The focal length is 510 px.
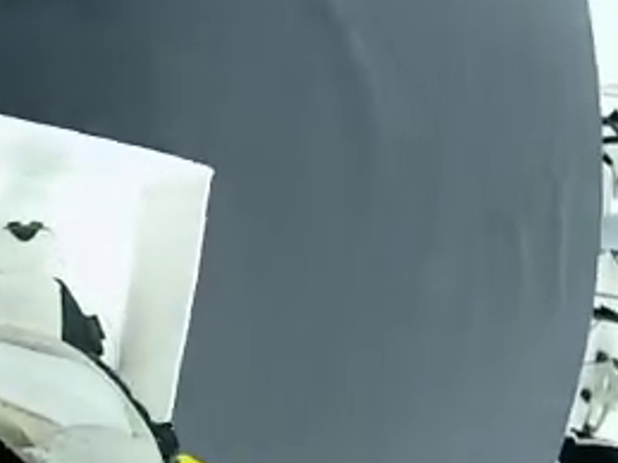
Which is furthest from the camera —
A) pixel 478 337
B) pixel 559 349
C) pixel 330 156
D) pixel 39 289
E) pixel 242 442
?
pixel 559 349

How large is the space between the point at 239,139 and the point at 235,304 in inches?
5.17

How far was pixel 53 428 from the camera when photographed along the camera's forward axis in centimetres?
7.2

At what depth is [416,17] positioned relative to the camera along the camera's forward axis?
50.0 centimetres

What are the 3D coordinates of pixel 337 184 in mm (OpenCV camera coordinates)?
(26, -40, 443)

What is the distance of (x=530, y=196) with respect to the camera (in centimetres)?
59.1

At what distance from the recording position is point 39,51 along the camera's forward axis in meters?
0.318

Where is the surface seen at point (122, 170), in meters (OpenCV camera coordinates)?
(-0.081, -0.028, 0.210)

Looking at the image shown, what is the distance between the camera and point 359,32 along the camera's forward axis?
1.510ft

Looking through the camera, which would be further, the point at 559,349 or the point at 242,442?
the point at 559,349

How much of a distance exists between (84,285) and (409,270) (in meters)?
0.340

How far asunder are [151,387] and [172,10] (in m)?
0.294

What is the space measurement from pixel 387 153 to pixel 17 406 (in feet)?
1.420

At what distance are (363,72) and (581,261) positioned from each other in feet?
1.450

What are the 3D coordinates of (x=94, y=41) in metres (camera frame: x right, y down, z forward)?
(-0.154, -0.148, 0.339)

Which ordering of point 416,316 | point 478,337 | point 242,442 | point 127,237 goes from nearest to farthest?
point 127,237 → point 242,442 → point 416,316 → point 478,337

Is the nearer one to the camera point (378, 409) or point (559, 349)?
point (378, 409)

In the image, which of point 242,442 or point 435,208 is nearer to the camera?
point 242,442

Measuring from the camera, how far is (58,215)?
190 millimetres

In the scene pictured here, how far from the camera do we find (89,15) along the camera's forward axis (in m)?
0.337

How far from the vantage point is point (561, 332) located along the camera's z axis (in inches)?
25.21

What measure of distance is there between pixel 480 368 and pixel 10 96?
1.774ft

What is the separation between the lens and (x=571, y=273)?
2.126ft
